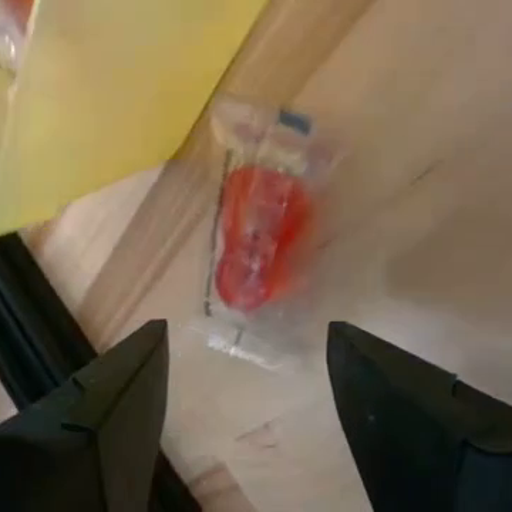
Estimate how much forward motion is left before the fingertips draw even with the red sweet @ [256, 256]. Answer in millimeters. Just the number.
27
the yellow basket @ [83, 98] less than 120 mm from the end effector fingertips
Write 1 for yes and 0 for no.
1
